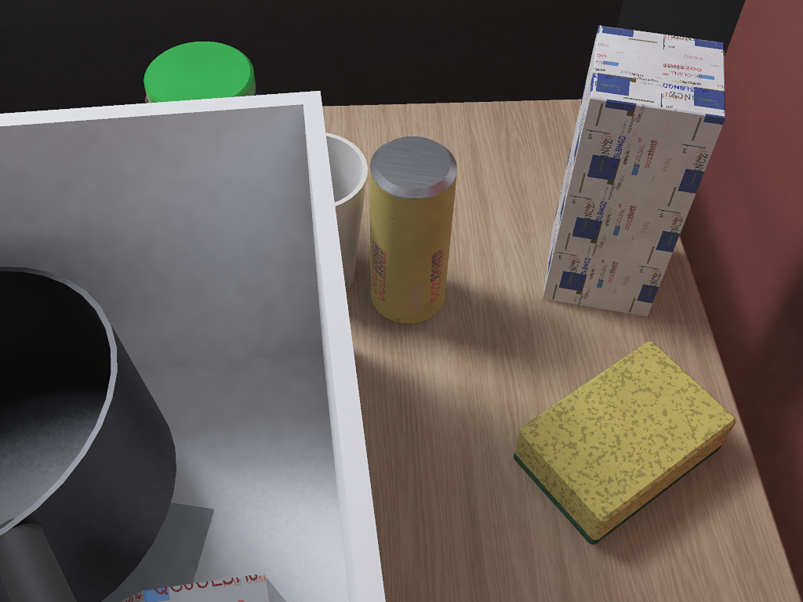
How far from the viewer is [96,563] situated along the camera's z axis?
1.457 ft

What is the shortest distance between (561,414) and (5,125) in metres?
0.348

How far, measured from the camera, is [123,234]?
0.511m

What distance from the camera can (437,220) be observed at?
22.20 inches

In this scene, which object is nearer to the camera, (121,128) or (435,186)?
(121,128)

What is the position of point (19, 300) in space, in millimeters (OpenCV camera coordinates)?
(-208, 0, 503)

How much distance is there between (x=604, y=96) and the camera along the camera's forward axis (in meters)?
0.517

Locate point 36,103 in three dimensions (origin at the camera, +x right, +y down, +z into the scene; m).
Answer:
(-0.357, -0.194, 0.902)

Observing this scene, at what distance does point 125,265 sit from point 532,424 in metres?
0.259

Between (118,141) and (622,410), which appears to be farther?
(622,410)

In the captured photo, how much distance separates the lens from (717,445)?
0.579 m

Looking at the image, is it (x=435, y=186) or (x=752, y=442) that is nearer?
(x=435, y=186)

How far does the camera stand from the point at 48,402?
0.541 m

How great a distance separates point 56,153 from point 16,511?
19.5 centimetres

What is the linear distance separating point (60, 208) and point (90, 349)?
8.7cm

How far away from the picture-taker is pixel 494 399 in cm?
61.1

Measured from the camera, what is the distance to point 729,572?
54.2 cm
